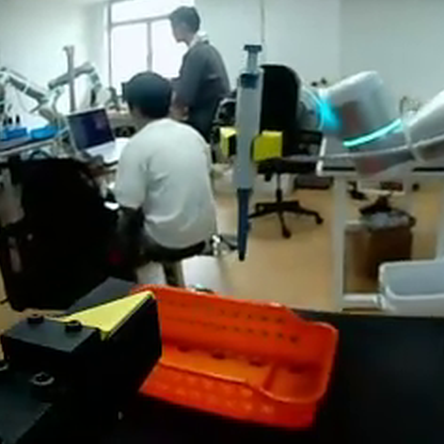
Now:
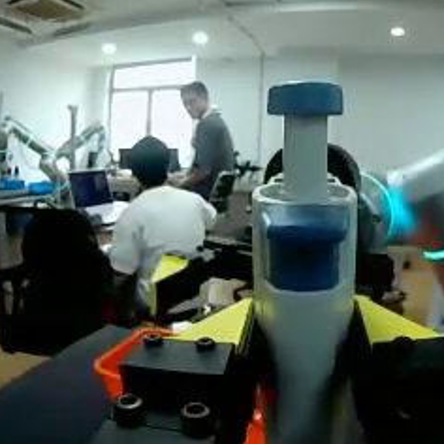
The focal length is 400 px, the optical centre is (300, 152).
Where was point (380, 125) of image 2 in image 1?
[387, 44]
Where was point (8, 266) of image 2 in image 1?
[12, 221]
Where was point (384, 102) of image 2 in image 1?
[389, 22]
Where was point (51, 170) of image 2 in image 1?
[51, 114]
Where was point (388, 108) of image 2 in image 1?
[393, 27]
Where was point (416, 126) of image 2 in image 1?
[422, 46]
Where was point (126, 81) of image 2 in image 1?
[125, 15]
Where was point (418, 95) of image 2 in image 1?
[424, 14]
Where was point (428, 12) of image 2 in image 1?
out of view
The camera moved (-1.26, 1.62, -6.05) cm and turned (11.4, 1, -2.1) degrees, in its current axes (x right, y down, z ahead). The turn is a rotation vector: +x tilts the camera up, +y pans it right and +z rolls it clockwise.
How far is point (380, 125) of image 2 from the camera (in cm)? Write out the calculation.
Match in image 1: (387, 44)
Lens distortion: small
With the camera's turn undone = (387, 44) rotated by (-11.4, -1, 2.1) degrees = (379, 129)
Parallax in y = 129 - 125 = 4 px, too small to triangulate
Depth: about 519.4 cm
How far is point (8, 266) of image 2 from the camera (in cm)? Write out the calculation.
Match in image 1: (12, 221)
Lens distortion: too large to triangulate
Depth: about 107.3 cm
